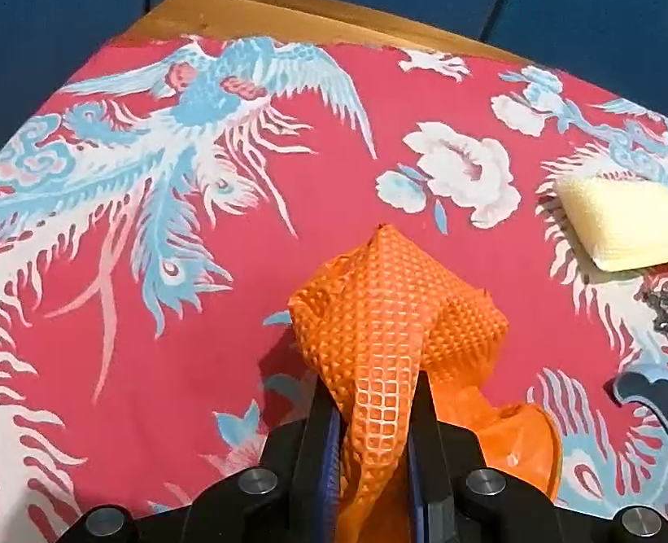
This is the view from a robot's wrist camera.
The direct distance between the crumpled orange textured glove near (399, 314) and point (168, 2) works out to 30.5 cm.
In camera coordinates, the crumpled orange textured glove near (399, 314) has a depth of 10.9 cm.
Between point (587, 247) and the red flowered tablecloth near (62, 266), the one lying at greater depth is point (587, 247).
